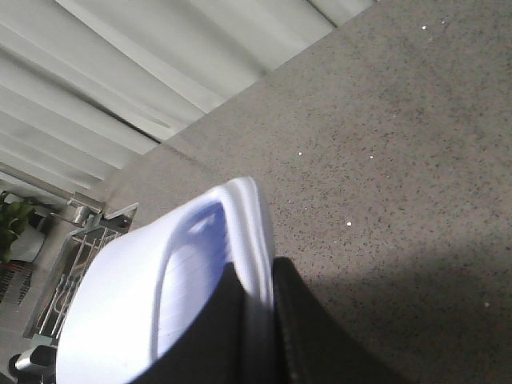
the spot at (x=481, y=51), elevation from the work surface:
0 cm
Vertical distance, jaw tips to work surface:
22 cm
